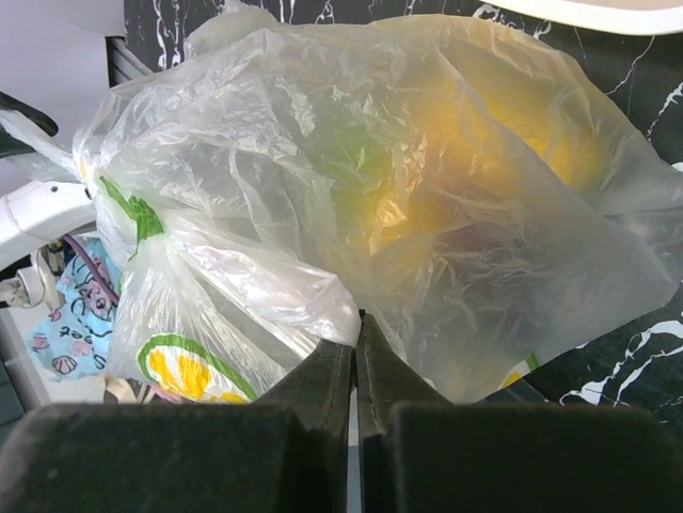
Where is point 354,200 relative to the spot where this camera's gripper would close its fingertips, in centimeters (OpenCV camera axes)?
(0.0, -4.0, 1.1)

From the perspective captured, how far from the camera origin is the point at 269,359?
0.467ft

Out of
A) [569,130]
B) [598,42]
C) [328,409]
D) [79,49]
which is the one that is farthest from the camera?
[79,49]

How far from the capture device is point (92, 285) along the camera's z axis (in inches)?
35.33

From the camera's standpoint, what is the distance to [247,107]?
16.1 cm

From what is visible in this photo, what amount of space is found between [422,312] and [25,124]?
0.224 metres

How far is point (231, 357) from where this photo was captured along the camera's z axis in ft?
0.486

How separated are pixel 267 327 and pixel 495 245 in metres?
0.091

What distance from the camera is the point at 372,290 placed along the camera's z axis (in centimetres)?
15.3

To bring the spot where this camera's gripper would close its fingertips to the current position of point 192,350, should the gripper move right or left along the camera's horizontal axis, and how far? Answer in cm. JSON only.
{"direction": "left", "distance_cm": 5.4}

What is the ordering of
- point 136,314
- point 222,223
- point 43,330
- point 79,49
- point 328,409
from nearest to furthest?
1. point 328,409
2. point 222,223
3. point 136,314
4. point 79,49
5. point 43,330

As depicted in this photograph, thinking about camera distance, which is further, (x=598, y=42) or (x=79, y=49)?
(x=79, y=49)

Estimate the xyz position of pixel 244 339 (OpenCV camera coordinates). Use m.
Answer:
(-0.030, 0.026, 0.145)

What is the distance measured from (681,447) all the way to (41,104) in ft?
2.878

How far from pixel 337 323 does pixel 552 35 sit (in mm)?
240

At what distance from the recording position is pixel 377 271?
0.156 metres

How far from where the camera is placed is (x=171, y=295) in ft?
0.522

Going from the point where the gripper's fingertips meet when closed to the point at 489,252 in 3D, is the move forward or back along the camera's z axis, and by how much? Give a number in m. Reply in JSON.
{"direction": "forward", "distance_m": 0.024}

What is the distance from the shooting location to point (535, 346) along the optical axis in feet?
0.595

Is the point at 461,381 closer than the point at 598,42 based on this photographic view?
Yes

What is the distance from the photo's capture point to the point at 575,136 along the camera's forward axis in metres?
0.214

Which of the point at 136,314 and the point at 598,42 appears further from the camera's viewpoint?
the point at 598,42

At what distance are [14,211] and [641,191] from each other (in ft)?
1.802

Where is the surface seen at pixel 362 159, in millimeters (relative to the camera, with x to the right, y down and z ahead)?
(7, -34, 163)

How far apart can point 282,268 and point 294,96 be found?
0.215ft

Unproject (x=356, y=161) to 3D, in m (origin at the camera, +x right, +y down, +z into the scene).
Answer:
(0.006, -0.033, 0.163)

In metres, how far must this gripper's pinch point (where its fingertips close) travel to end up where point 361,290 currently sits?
0.010
